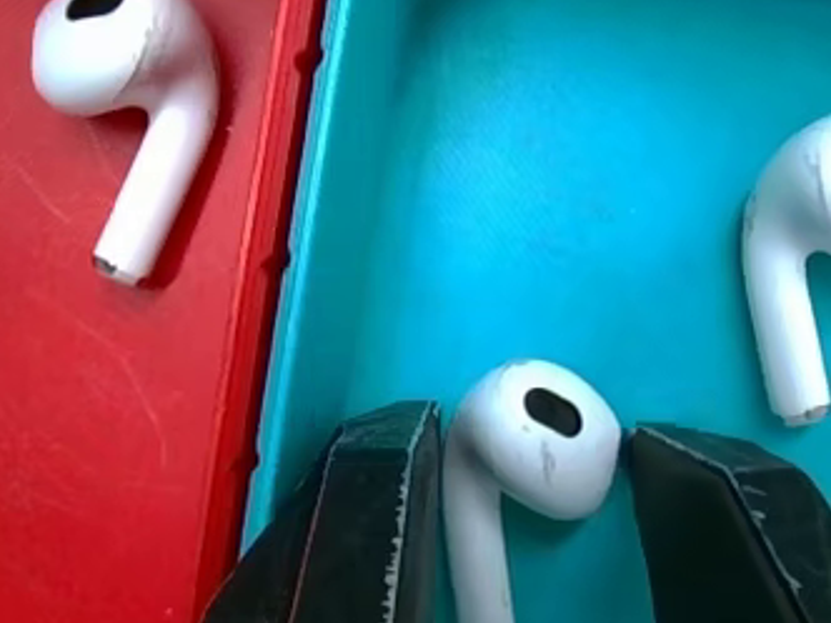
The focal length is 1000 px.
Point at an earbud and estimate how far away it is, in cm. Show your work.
Pixel: (514, 476)
Edge pixels: (451, 573), (580, 379)
Apparent span = √((580 − 451)² + (573 − 379)²) = 233 px
Real span ≈ 2.5 cm
Depth = focal length × real span ÷ apparent span = 1000 × 2.5 ÷ 233 = 10.7 cm
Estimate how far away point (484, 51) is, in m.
0.110
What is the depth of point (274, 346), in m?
0.082
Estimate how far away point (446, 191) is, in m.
0.110
